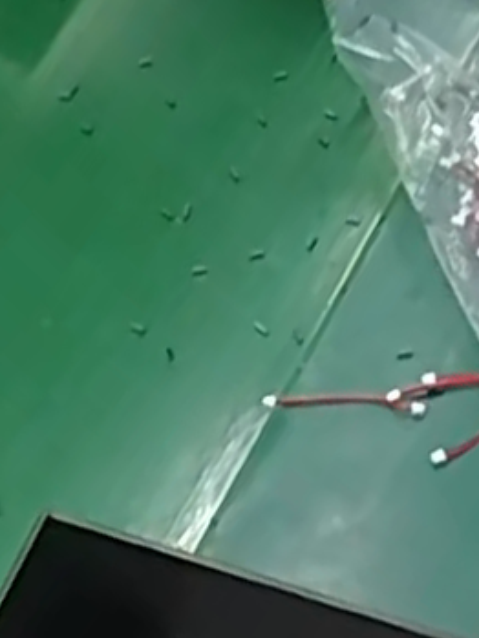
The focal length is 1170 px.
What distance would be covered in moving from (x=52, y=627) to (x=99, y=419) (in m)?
0.093

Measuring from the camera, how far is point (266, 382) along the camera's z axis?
435 millimetres

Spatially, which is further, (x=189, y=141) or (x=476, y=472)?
(x=189, y=141)

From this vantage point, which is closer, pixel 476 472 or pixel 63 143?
pixel 476 472

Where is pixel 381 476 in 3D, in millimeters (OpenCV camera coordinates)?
(49, 54, 402)

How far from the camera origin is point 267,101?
0.520m

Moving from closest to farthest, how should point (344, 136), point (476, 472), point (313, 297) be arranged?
1. point (476, 472)
2. point (313, 297)
3. point (344, 136)

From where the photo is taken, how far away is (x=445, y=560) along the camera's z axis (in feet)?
1.274

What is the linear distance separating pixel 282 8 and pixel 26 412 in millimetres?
234

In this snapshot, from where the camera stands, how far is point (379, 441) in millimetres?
409

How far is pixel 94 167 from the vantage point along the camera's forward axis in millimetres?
515

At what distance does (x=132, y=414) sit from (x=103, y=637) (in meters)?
0.094

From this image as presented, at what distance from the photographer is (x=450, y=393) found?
412 millimetres

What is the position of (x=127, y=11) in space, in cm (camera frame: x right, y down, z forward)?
(-5.4, -14.8, 56.6)

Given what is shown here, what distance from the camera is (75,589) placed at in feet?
1.203

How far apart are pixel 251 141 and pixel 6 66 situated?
0.429 ft

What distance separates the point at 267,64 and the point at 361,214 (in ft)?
0.314

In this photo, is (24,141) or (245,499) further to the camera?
(24,141)

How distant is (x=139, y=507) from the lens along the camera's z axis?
1.354ft

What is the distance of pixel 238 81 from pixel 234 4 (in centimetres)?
5.1

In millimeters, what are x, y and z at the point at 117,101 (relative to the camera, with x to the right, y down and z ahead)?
(-55, -99, 534)

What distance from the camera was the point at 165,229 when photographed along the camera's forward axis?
0.485 metres

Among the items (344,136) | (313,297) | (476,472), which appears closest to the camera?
(476,472)
